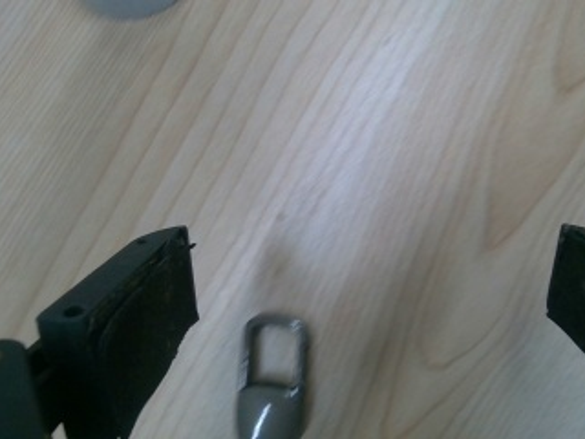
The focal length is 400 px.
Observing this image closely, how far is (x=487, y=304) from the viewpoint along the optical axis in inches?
4.73

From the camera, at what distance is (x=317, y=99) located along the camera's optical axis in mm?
136

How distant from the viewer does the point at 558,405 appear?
4.47 inches

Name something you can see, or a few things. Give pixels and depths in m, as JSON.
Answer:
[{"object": "small grey key fob", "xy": [271, 403], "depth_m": 0.128}]

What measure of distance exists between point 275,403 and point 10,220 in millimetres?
121

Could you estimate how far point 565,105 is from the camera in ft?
0.388

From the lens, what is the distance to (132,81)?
151 mm

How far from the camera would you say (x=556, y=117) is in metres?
0.119

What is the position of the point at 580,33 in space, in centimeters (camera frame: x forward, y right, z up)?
(11.9, 9.2, 6.0)

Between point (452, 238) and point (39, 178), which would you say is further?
point (39, 178)

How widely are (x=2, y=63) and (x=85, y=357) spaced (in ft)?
0.510

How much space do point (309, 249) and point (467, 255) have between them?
51 mm

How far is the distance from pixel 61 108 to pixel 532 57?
0.169m

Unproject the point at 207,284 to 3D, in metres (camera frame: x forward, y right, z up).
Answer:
(0.141, -0.029, -0.023)

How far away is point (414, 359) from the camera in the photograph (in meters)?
0.124

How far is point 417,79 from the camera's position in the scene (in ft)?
0.423

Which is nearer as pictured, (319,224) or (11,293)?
(319,224)
